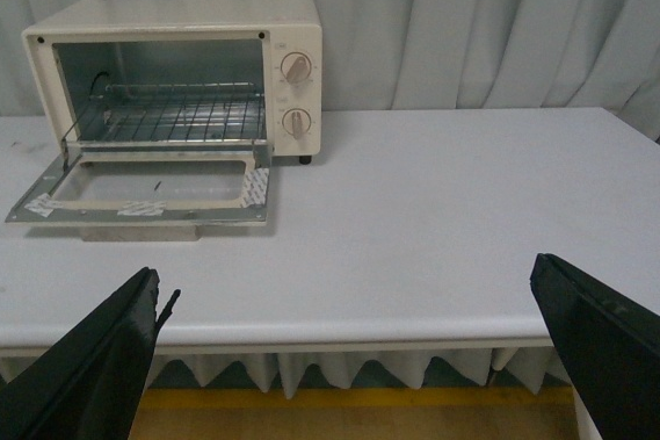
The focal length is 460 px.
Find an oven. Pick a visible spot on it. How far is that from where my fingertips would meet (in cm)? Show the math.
Where the fingertips would meet: at (325, 270), depth ≈ 10.0 cm
Oven: at (174, 96), depth ≈ 74.8 cm
Forward = object depth − fingertip depth = 74.8 − 10.0 = 64.8 cm
Right of the fingertips ≈ -19.4 cm
Down from the fingertips ≈ -13.6 cm
Distance = √(forward² + right² + down²) = √(64.8² + (-19.4)² + (-13.6)²) = 69.0 cm
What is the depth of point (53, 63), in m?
0.56
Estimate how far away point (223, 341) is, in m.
0.41
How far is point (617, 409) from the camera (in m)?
0.08
